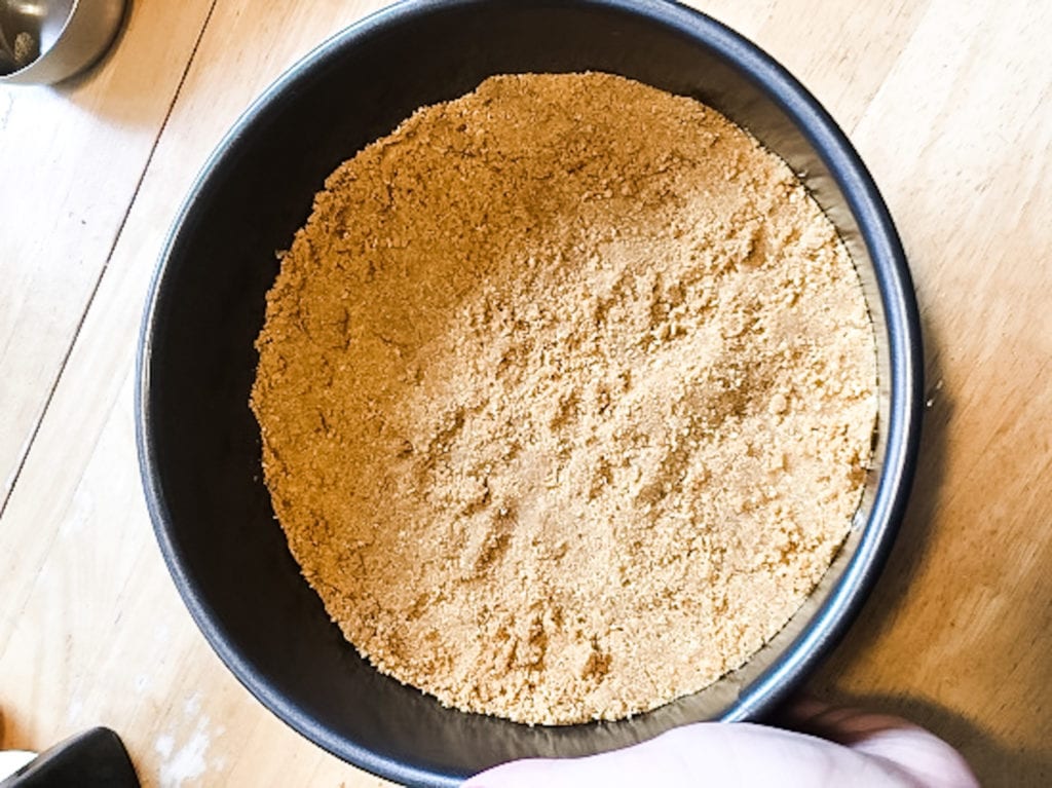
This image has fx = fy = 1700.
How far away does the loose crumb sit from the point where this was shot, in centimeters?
Somewhere near 52.0 centimetres.

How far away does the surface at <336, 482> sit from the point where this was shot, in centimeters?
Somewhere near 53.9 centimetres.

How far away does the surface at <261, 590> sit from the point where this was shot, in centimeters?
Somewhere near 53.8 centimetres.

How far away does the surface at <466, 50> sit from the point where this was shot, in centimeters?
Somewhere near 53.0 centimetres.

